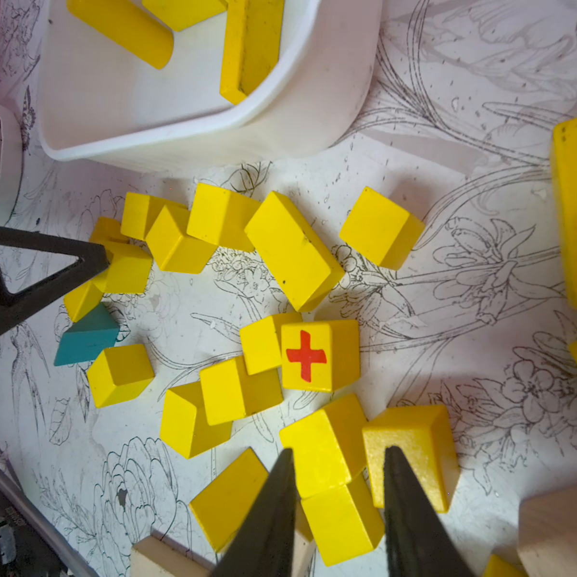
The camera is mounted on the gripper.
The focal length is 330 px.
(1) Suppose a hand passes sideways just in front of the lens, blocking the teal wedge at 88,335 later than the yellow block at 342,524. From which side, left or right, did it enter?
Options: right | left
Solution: right
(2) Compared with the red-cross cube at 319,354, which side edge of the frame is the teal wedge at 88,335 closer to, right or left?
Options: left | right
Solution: left
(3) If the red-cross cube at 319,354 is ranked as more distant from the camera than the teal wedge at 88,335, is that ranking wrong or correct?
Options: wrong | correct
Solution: wrong
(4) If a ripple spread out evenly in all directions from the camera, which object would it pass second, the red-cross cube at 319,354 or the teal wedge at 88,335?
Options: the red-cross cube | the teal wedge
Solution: the teal wedge
